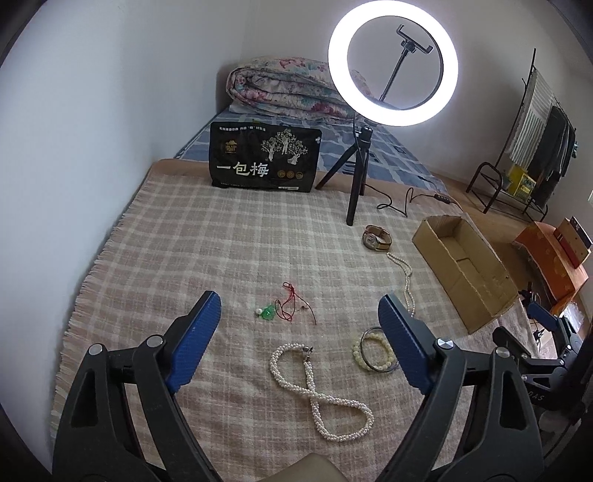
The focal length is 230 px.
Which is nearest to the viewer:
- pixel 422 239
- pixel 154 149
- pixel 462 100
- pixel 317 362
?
pixel 317 362

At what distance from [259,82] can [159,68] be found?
0.640 meters

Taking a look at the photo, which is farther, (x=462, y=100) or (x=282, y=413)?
(x=462, y=100)

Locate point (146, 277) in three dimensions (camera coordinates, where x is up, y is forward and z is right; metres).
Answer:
(-0.066, 0.285, -0.227)

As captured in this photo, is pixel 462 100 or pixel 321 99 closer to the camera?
pixel 321 99

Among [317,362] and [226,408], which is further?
[317,362]

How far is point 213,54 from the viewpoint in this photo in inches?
27.17

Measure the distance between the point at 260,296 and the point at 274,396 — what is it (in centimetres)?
14.1

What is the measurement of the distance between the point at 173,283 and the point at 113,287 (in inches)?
4.12

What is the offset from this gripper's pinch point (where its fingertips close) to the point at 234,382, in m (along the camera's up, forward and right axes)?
(-0.138, 0.087, -0.073)

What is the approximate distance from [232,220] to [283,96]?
2.818 ft

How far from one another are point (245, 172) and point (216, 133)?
4.27 inches

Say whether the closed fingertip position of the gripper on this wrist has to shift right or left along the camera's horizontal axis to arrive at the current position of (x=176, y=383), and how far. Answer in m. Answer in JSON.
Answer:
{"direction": "left", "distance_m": 0.042}

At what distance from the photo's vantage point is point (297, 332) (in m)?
0.282

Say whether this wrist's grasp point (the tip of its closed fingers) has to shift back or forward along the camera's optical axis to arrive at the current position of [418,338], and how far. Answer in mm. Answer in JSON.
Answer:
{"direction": "back", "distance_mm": 61}

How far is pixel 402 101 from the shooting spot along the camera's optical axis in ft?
4.616

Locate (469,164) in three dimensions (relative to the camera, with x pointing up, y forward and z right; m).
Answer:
(0.698, 1.746, 1.731)

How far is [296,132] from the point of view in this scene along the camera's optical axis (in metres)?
0.443

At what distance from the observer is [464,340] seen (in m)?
0.291

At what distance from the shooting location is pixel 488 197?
1.714m

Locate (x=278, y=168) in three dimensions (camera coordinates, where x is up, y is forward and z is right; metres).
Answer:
(0.142, 0.481, -0.041)

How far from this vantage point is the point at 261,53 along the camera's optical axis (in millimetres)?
1156

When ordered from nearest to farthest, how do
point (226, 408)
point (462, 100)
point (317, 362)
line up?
point (226, 408) → point (317, 362) → point (462, 100)

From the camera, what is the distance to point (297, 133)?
445mm

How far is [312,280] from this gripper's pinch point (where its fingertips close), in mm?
225

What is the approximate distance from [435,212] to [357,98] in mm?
416

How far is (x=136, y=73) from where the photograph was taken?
29.2cm
